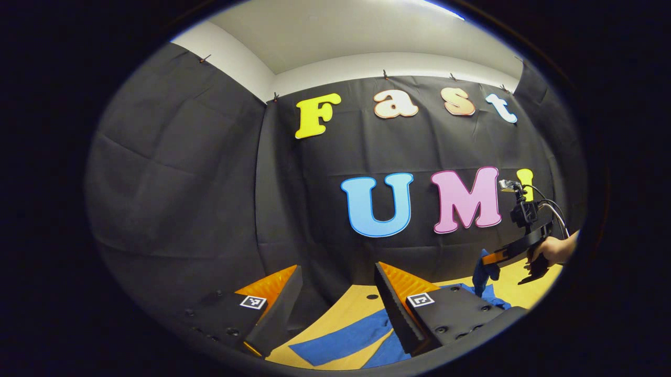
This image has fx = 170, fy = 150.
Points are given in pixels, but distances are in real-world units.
The distance of pixel <333, 202> from pixel <420, 125> is about 627 mm.
The distance of pixel <339, 101> from pixel <412, 148> is about 527 mm.
The distance of pixel <338, 118> from pixel <326, 286> is about 1089 mm.
Relative to the camera, pixel <432, 124> sits at a depth of 681 mm.
Of pixel <339, 101> and pixel <420, 125>, the more distant from the viewpoint is pixel <339, 101>.
Along the camera's viewing axis, pixel <412, 148> is 713 mm out.
As far as I can tell, pixel <333, 202> is 838 mm from the camera.
